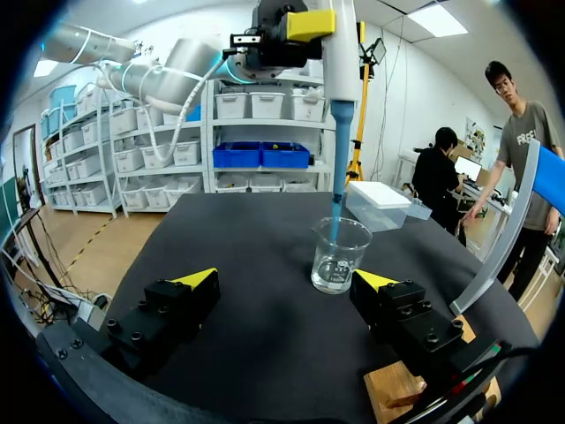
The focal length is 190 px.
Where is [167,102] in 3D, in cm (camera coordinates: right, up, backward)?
(-21.3, 18.8, -24.4)

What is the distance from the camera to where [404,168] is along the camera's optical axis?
2.140 m

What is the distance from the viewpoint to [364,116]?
57.49 inches

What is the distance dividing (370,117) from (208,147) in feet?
6.335

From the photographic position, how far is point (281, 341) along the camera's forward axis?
0.156 meters

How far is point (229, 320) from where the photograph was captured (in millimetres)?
174

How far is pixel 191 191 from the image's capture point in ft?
5.449

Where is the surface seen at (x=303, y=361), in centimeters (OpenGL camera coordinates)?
(1.7, -15.1, -13.5)

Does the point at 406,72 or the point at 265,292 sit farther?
the point at 406,72

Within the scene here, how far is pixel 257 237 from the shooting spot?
322 millimetres

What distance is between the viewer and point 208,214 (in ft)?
1.257

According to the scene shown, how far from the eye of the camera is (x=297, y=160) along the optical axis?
158.3 cm

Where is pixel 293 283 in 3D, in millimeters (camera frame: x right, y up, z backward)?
(10, -101, -233)

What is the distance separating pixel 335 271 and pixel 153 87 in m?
0.417

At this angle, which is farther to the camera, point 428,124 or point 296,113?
point 428,124

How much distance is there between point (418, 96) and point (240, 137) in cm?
263.8

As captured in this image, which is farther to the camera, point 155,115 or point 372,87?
point 372,87

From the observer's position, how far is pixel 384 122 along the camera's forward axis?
2.039 m

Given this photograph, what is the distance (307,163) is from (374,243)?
1372 mm

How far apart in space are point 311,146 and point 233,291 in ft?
6.896

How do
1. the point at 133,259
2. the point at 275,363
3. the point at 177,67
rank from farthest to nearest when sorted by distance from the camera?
the point at 133,259
the point at 177,67
the point at 275,363

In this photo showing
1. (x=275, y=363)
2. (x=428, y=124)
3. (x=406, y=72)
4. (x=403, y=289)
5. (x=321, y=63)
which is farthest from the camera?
(x=428, y=124)

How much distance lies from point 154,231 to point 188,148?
1.483 metres
